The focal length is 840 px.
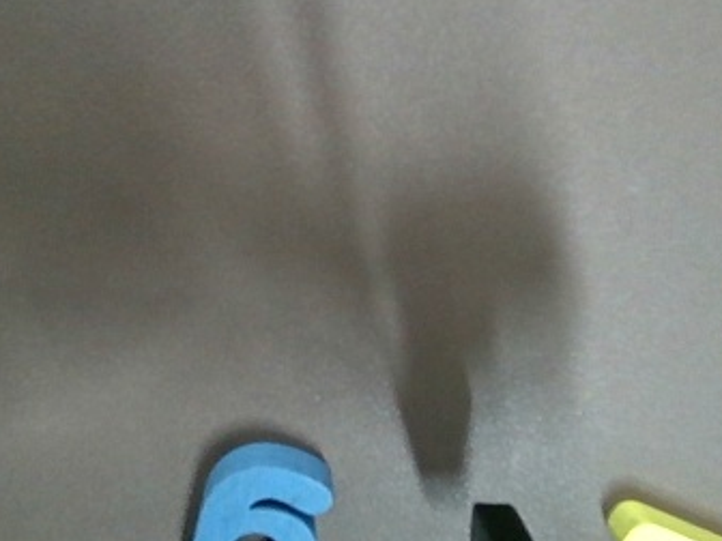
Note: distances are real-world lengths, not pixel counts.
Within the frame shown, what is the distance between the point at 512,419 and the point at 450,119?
5.9cm

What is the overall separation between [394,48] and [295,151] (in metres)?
0.024

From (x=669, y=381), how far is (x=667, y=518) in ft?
0.093

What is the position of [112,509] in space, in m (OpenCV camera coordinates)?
(-0.049, 0.047, 0.163)

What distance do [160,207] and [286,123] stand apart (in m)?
0.026

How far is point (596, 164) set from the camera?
5.72 inches

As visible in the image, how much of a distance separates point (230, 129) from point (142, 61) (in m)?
0.018

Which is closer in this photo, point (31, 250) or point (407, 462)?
point (31, 250)

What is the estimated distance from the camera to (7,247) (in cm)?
14.2

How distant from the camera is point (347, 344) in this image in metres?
0.154

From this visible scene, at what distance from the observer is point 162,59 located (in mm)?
133

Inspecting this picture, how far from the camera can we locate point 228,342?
0.498 ft

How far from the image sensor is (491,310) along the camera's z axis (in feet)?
0.504

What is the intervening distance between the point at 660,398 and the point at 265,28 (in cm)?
10.0

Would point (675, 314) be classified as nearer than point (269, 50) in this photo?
No

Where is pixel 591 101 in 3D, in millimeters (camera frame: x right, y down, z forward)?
(38, -28, 141)

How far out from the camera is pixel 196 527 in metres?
0.166

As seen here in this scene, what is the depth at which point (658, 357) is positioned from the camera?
0.160 metres

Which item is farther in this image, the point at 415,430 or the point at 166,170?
the point at 415,430

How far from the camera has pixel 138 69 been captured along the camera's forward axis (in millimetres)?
133

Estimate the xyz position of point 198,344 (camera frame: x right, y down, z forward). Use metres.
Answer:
(-0.030, 0.013, 0.152)
